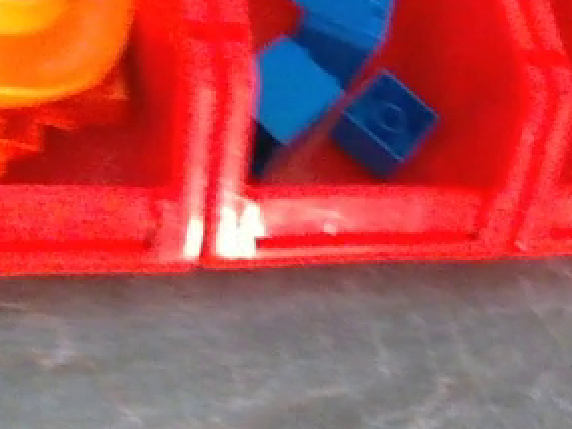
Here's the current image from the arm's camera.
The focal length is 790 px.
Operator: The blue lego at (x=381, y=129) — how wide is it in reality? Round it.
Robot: 3 centimeters wide.
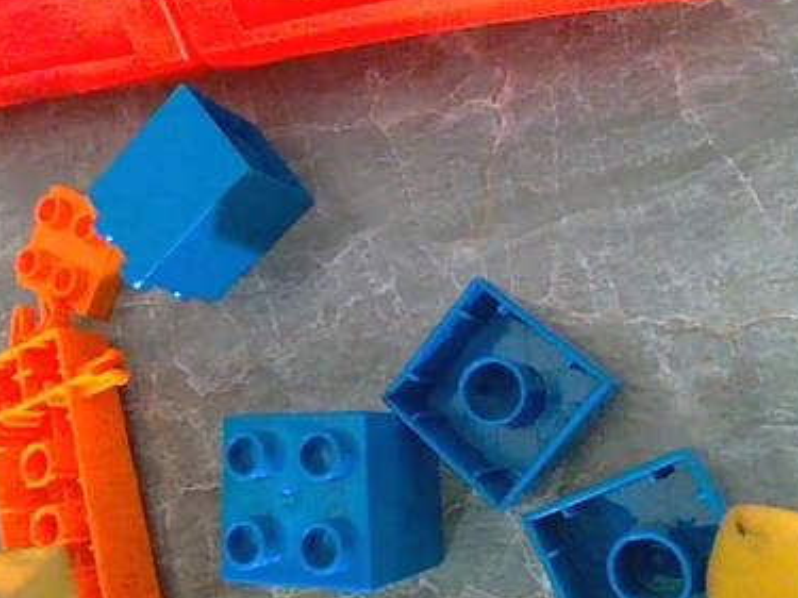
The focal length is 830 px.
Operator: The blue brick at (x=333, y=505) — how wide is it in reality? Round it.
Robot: 3 centimeters wide.
